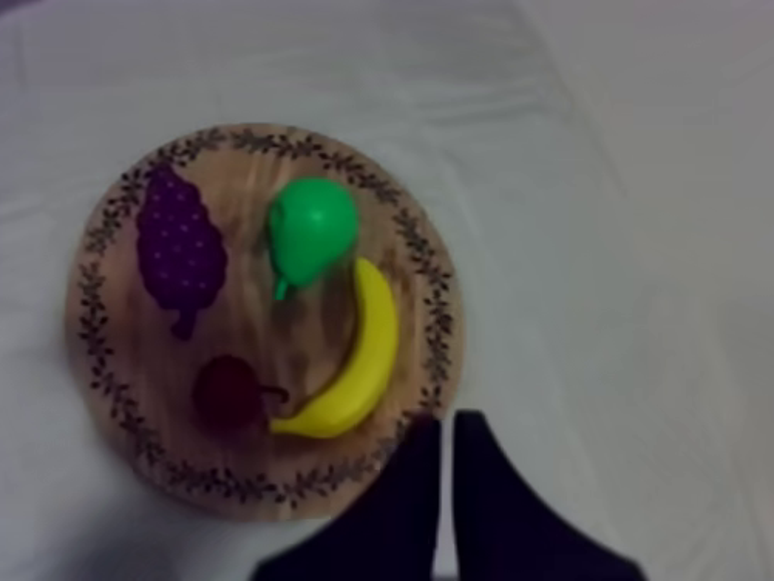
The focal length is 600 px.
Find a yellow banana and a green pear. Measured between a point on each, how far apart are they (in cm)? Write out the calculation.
Yellow banana: at (357, 359), depth ≈ 41.2 cm
Green pear: at (309, 226), depth ≈ 40.6 cm
Gap across the image ≈ 9.8 cm
Depth gap = 41.2 - 40.6 = 0.6 cm
Distance = √(gap across the image² + depth gap²) = √(9.8² + 0.6²) = 9.8 cm
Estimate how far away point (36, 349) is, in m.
0.337
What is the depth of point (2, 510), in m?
0.293
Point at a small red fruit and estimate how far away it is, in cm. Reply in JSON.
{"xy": [227, 390], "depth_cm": 35.6}
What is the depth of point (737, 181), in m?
0.553
